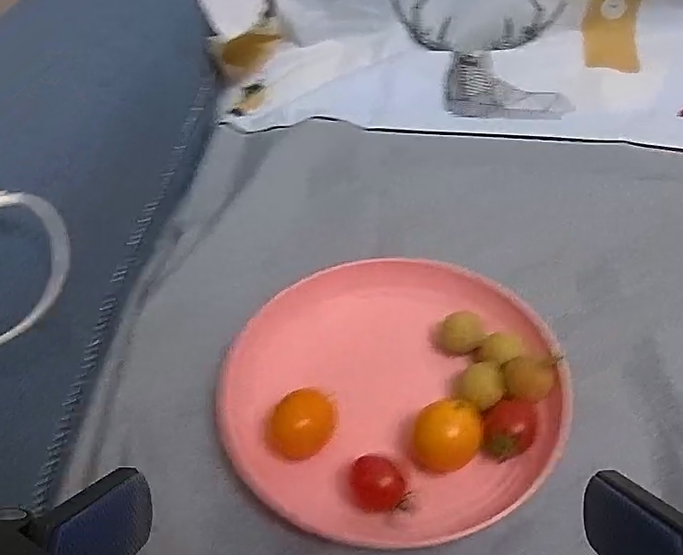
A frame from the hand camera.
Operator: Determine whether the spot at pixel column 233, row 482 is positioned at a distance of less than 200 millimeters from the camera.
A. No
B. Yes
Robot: A. No
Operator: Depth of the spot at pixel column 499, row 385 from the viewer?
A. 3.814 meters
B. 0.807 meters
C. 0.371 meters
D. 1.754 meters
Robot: C. 0.371 meters
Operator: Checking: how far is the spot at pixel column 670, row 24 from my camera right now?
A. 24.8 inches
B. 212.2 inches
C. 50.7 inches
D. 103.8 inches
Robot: A. 24.8 inches
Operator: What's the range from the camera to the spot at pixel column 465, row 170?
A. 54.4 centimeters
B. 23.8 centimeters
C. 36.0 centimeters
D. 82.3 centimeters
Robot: A. 54.4 centimeters
